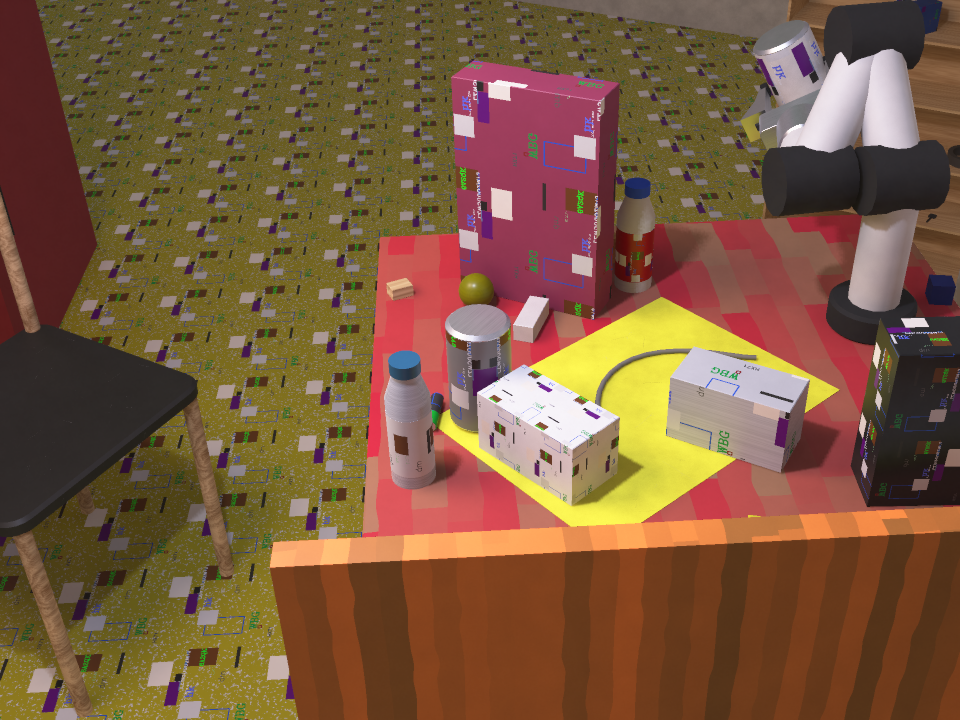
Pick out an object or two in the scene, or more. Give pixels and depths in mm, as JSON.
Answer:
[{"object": "bottle", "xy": [635, 238], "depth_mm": 1378}, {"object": "box", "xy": [548, 433], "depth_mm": 1089}]

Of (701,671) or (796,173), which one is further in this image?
(796,173)

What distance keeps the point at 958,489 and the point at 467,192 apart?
62.6 centimetres

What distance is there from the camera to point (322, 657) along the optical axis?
2.235 feet

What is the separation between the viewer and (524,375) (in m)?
1.17

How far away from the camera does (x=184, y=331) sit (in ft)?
9.84

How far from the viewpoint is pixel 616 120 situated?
4.184 ft

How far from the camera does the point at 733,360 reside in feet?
3.83

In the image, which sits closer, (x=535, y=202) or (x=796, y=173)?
(x=796, y=173)

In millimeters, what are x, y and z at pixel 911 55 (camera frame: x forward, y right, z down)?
(1242, 463, -327)

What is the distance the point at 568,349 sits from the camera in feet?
4.35

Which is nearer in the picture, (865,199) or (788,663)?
(788,663)

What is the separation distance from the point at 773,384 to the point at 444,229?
7.675 feet

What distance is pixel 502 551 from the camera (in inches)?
25.28

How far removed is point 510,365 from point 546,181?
243 millimetres

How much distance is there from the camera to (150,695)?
80.42 inches

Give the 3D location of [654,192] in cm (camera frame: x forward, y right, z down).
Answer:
(355.4, 53.6, -51.4)

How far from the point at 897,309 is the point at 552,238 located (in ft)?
1.31
